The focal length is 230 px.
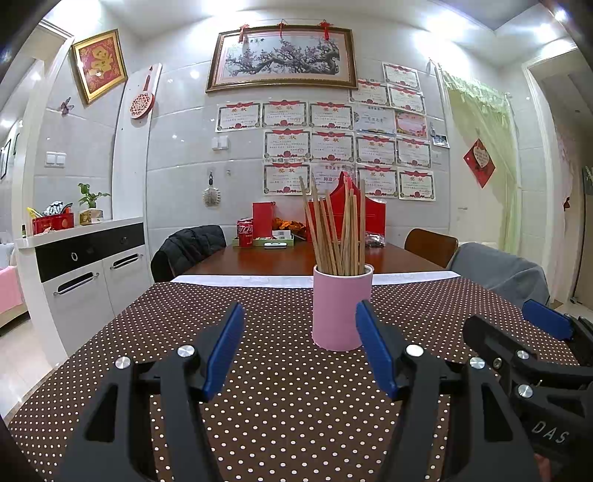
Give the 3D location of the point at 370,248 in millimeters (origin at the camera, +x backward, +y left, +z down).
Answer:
(-992, -322, 0)

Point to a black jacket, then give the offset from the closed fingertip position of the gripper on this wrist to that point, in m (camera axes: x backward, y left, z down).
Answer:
(193, 247), offset (-0.713, 0.418, -0.039)

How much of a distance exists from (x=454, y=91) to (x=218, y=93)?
1.71m

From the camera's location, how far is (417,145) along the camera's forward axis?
4.011 ft

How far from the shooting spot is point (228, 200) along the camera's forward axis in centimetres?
127.7

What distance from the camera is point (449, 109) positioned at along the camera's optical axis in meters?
1.16

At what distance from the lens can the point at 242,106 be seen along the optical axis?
1169mm

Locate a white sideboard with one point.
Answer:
(85,267)

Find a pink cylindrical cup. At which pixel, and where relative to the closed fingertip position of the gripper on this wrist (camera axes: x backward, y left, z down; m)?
(342, 307), offset (-0.139, -0.054, 0.037)

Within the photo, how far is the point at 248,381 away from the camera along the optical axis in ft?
0.73

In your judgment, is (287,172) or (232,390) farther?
(287,172)

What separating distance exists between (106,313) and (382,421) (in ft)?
4.33

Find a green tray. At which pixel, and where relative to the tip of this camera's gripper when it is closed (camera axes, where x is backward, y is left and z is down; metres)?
(262,241), offset (-0.904, 0.161, -0.064)

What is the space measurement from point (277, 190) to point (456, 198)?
1.22 meters

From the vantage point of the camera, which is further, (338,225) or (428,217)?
(428,217)

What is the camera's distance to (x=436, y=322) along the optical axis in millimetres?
325

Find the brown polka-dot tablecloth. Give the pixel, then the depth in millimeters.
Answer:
[282,389], 214 millimeters

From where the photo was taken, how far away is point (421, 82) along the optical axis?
112.5 centimetres

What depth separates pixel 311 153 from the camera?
48.59 inches

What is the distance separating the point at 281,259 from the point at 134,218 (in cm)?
107.5

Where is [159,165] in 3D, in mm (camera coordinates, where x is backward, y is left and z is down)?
(-1222, 907, -543)

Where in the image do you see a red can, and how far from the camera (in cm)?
[245,232], 97.7 cm
